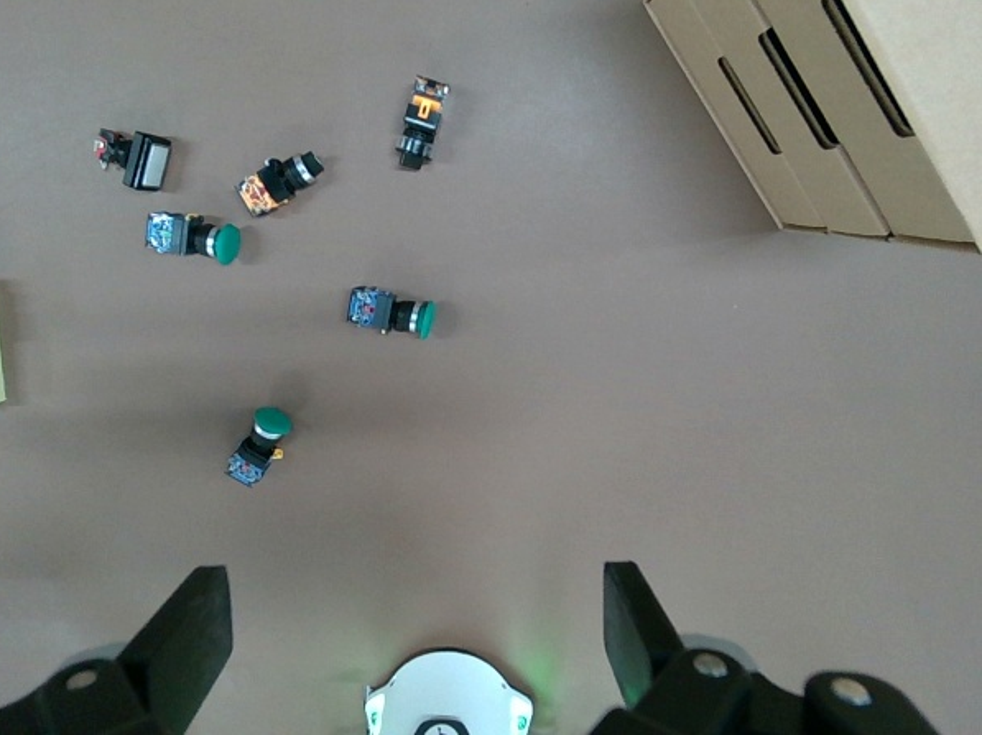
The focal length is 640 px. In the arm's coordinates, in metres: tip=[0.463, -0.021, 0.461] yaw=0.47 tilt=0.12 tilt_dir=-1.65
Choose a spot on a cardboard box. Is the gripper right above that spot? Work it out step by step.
Cardboard box: pixel (787, 68)
Spot straight below the gripper: (474, 300)
Error right in the picture ≈ 0.210 m
Error up in the picture ≈ 0.177 m
Picture right, in the arm's axes = (cos(yaw), sin(yaw)) = (cos(0.47), sin(0.47)) = (0.892, 0.453)
Picture up, in the arm's axes = (-sin(yaw), cos(yaw)) = (-0.453, 0.892)
Move = error right × picture right + error up × picture up = 0.210 × (0.892, 0.453) + 0.177 × (-0.453, 0.892) = (0.107, 0.253) m
Goal = tip + move = (0.463, -0.021) + (0.107, 0.253) = (0.570, 0.232) m
Distance to move = √(0.107² + 0.253²) = 0.275 m
Lined up (within 0.02 m)? 0.275 ≥ 0.02, so no
